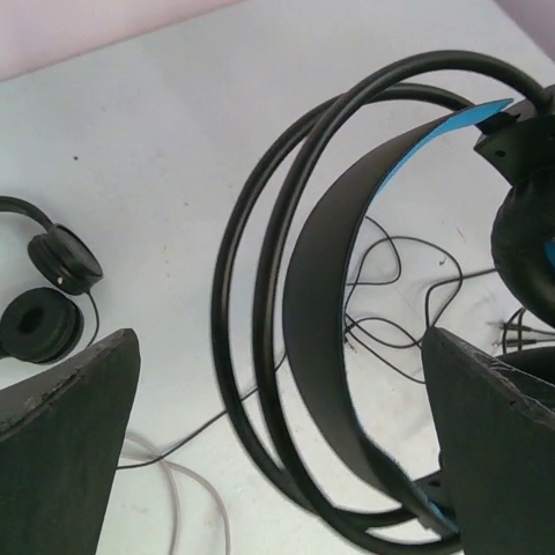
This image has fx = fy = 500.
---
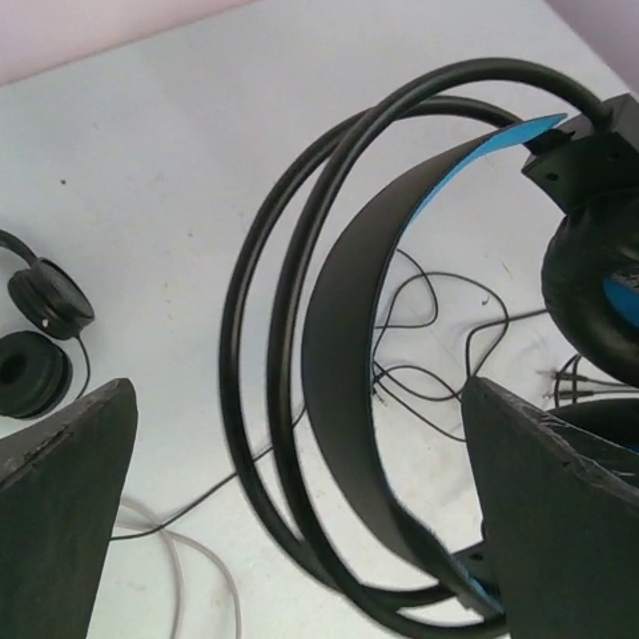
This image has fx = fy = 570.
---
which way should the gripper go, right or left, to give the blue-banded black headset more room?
right
